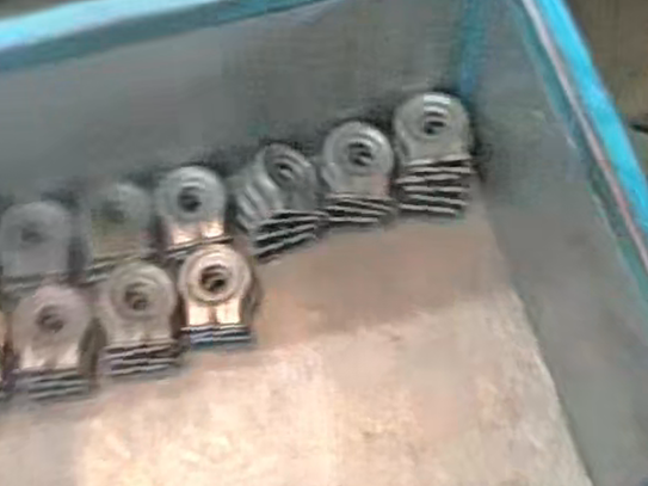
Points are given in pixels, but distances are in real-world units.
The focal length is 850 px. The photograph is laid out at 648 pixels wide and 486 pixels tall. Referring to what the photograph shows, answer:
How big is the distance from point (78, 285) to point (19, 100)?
27.8 cm

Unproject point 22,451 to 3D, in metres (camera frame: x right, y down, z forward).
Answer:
(-0.368, 0.255, 1.042)

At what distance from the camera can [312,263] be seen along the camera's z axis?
1.132 metres

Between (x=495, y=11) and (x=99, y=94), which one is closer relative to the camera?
(x=495, y=11)

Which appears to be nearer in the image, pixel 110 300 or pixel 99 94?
pixel 110 300

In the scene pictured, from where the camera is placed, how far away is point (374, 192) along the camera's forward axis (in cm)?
114.4

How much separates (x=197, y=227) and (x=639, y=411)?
589mm

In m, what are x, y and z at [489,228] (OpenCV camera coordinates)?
(0.226, -0.019, 1.159)

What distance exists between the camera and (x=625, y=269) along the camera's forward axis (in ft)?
2.626

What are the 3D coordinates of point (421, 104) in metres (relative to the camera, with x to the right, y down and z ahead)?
(0.134, -0.189, 1.166)

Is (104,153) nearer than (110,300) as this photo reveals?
No

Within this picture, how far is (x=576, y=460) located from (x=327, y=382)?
1.051ft

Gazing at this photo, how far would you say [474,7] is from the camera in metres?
1.126

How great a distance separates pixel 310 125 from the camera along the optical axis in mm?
1195

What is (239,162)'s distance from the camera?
1160 mm

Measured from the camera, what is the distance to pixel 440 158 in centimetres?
114.6

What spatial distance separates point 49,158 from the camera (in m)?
1.201

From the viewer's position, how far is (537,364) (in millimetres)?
1088

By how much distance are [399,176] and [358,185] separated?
0.056m

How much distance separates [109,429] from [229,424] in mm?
149

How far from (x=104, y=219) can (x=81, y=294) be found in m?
0.110
